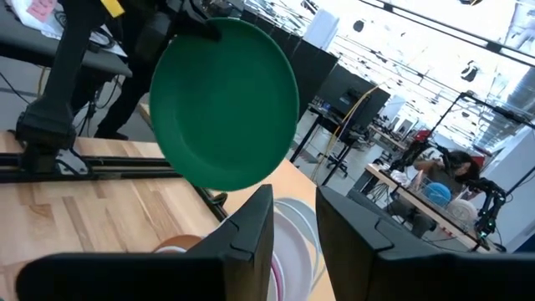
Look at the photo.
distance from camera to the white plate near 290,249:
52 centimetres
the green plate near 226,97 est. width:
23 centimetres
